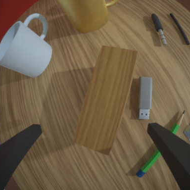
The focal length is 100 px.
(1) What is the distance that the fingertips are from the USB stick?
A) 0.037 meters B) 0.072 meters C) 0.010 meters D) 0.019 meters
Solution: B
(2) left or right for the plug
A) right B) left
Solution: A
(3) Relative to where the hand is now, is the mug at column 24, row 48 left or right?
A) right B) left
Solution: B
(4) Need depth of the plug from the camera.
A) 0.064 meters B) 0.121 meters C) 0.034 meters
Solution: B
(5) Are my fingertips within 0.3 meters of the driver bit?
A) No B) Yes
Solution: B
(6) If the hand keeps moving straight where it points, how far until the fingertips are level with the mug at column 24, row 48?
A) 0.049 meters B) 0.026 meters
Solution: A
